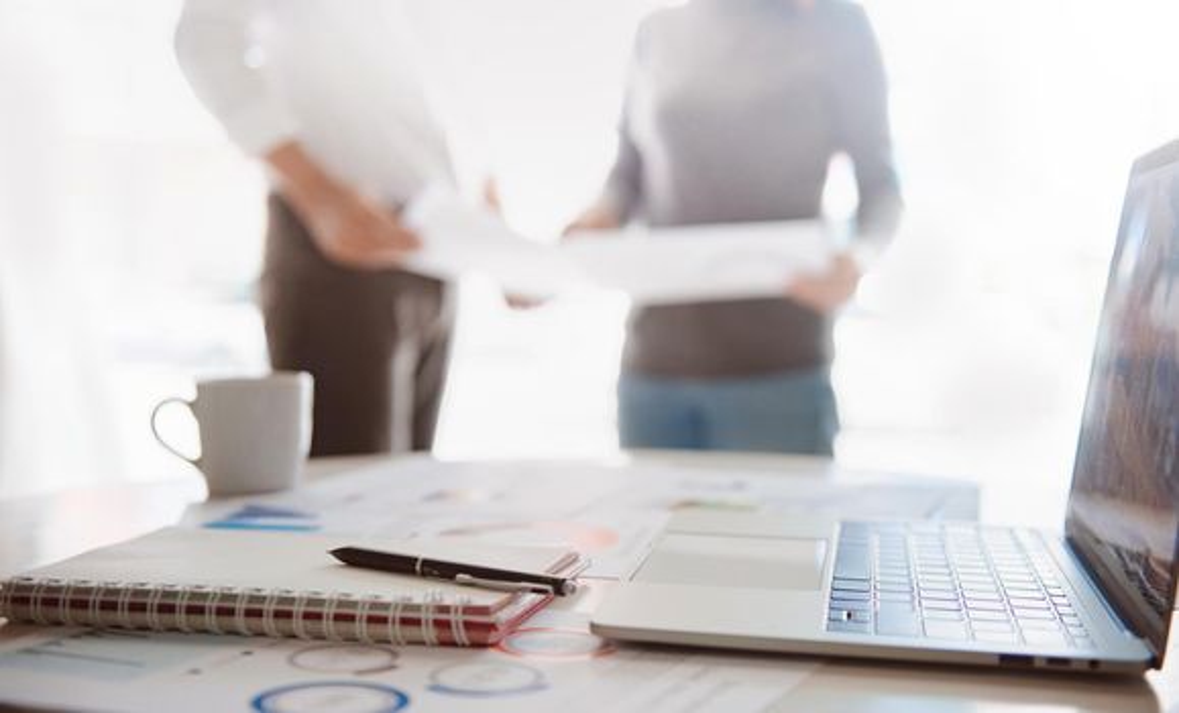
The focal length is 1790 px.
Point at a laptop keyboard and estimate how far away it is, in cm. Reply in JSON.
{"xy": [949, 585], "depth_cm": 87.3}
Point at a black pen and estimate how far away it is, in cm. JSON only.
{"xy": [457, 571], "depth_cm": 86.0}
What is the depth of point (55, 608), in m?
0.845
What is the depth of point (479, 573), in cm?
86.0
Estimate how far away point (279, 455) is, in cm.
110.8
